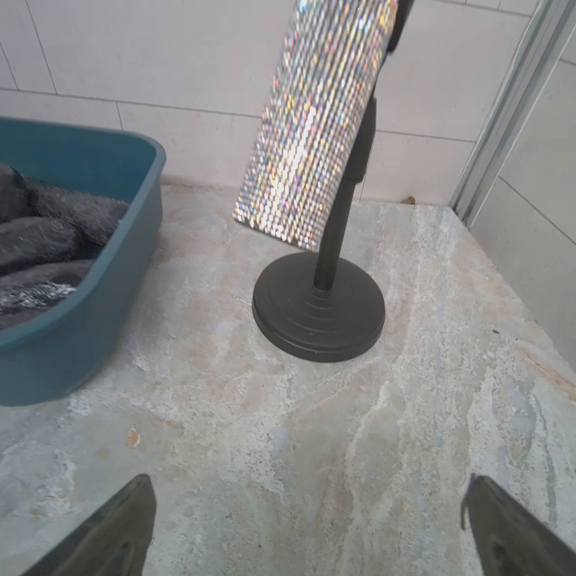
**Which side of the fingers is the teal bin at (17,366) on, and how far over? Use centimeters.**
Left: 14.0 centimeters.

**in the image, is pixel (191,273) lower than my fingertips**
No.

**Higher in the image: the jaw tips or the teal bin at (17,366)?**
The teal bin at (17,366).

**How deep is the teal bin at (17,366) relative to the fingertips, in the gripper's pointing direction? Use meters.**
Around 0.062 meters.

